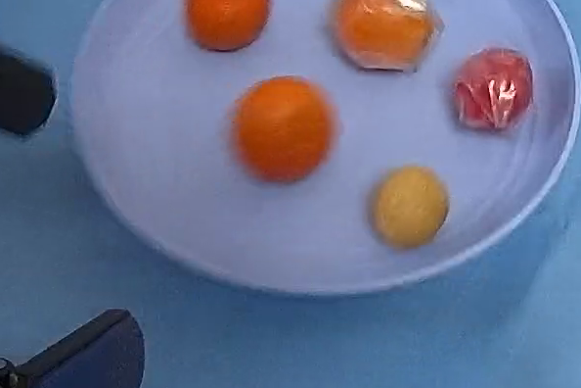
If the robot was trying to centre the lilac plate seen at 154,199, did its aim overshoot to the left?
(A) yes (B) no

B

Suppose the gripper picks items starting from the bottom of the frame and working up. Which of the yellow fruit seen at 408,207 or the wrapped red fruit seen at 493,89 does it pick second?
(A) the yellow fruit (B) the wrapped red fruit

B

